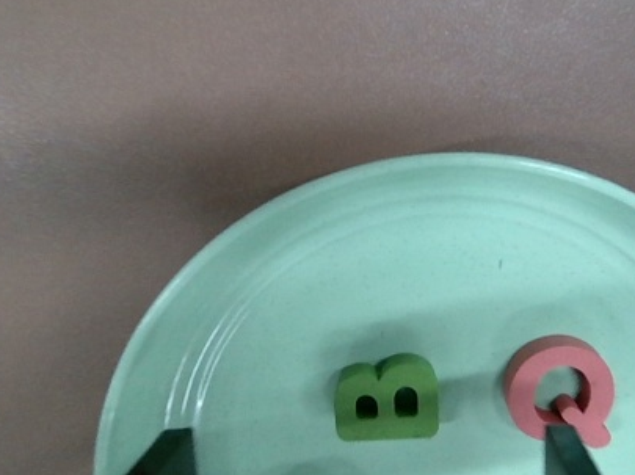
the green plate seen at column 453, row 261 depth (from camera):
177 mm
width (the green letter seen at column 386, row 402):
30 mm
